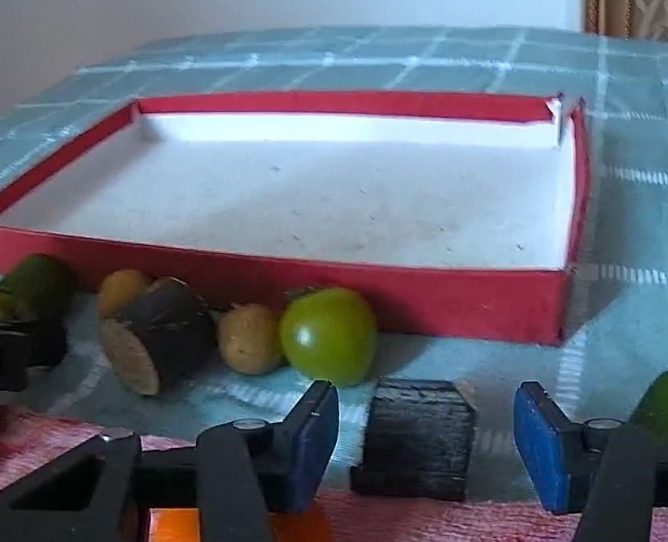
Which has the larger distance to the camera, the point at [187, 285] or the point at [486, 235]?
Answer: The point at [486, 235] is deeper.
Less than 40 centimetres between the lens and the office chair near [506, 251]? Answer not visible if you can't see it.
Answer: not visible
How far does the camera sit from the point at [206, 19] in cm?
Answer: Around 95.3 centimetres.
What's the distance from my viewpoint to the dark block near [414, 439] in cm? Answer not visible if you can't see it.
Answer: Around 15.4 centimetres.
